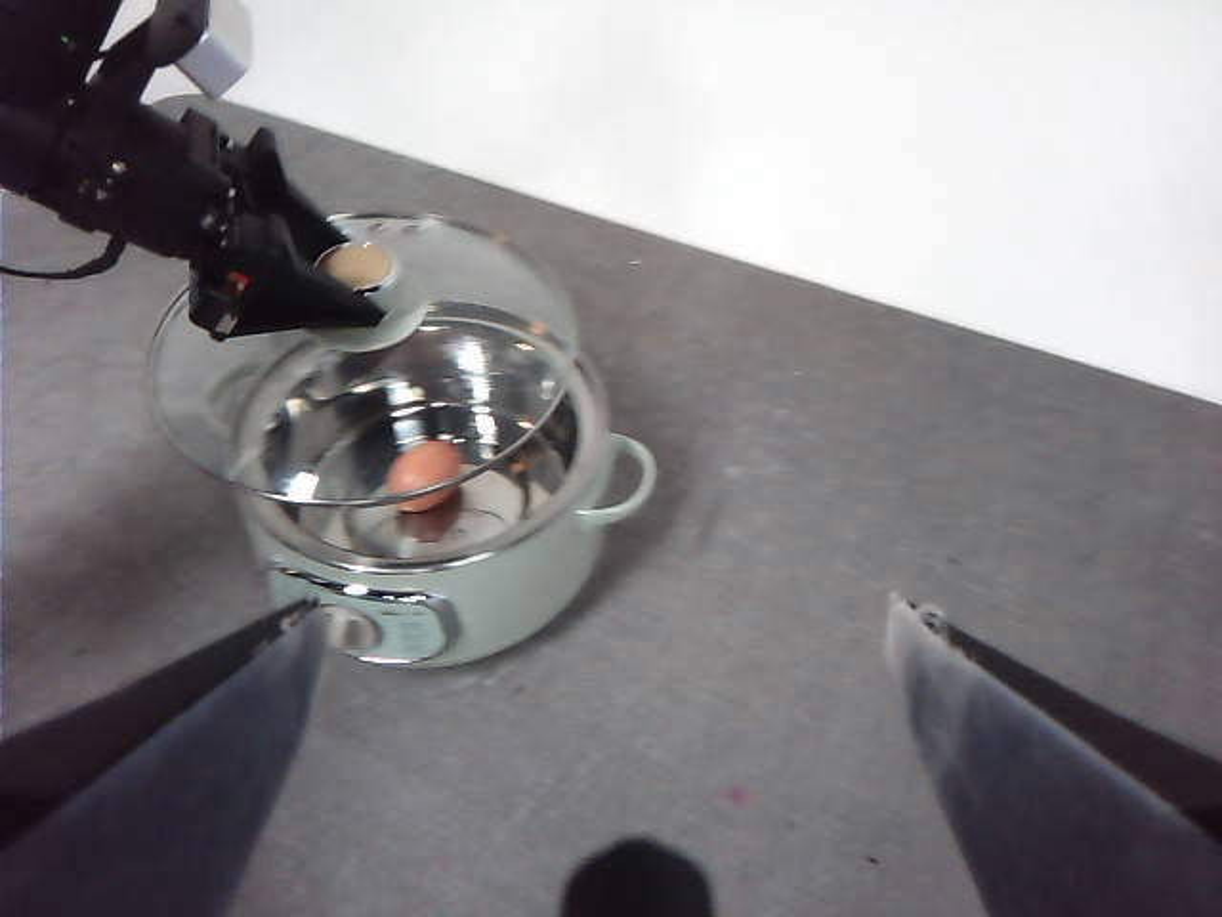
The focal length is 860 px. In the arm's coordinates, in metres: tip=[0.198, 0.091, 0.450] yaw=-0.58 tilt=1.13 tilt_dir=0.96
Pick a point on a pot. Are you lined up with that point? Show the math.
Pot: pixel (487, 575)
Where the gripper would land if it went straight down: below the image
Offset right in the image: about -0.057 m
Offset up in the image: about 0.222 m
Image right, in the arm's axes = (cos(yaw), sin(yaw)) = (cos(-0.58), sin(-0.58)) = (0.836, -0.548)
Image up, in the arm's axes = (-sin(yaw), cos(yaw)) = (0.548, 0.836)
Move = offset right * image right + offset up * image up = -0.057 * (0.836, -0.548) + 0.222 * (0.548, 0.836) = (0.074, 0.217) m
Goal = tip + move = (0.198, 0.091) + (0.074, 0.217) = (0.272, 0.308) m
Length of the move = sqrt(0.074^2 + 0.217^2) = 0.229 m
Lined up (within 0.02 m)? 0.229 >= 0.02, so no
